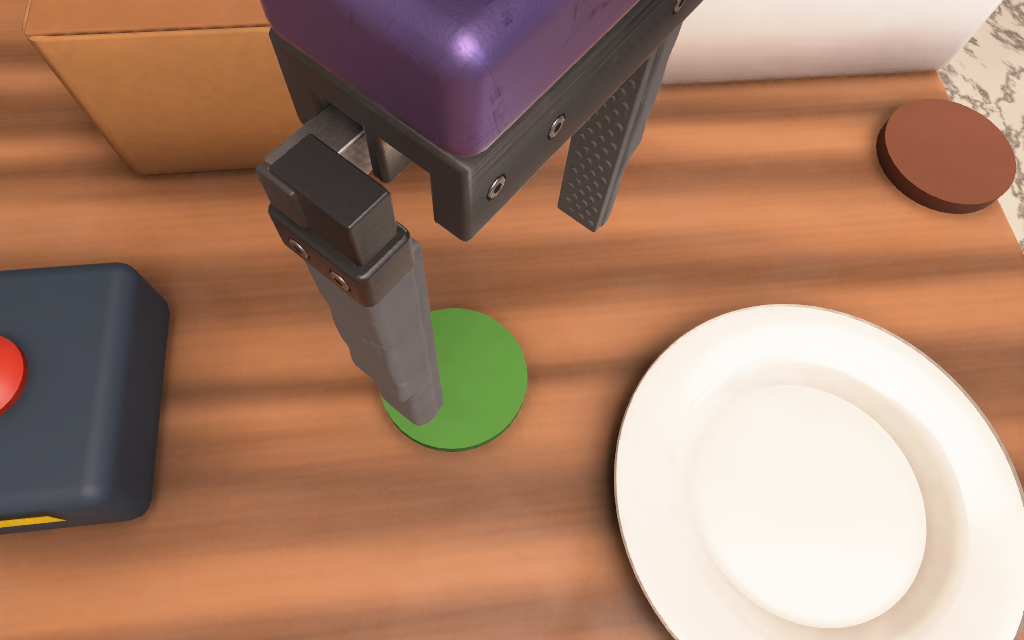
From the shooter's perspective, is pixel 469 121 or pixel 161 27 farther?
pixel 161 27

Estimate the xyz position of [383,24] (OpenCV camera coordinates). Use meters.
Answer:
(-0.015, -0.034, 0.077)

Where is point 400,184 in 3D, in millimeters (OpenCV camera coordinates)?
(-57, -70, 346)

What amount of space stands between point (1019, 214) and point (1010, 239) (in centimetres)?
112.9

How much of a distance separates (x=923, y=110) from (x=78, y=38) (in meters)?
0.41

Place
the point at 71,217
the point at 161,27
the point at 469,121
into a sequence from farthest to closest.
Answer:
the point at 71,217
the point at 161,27
the point at 469,121

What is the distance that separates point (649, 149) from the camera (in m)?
0.36

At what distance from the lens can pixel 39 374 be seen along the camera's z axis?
25.1 centimetres

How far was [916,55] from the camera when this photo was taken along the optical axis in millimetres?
379

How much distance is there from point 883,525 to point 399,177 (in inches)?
10.85

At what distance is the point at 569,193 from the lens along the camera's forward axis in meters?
0.23

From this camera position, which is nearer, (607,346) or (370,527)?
(370,527)

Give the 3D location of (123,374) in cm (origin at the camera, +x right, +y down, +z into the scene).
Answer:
(-14.9, 2.1, 25.9)

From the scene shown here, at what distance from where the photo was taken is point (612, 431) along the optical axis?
0.980 feet

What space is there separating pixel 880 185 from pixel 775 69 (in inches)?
3.38

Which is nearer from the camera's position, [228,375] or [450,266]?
[228,375]

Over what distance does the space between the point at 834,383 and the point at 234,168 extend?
0.31 m

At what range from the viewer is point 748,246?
34.1 centimetres

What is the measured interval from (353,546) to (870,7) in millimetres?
359

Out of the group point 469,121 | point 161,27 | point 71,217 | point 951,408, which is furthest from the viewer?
point 71,217

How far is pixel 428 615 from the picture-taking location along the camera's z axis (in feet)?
0.87

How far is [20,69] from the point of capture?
1.197ft

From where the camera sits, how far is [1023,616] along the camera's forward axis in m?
0.26
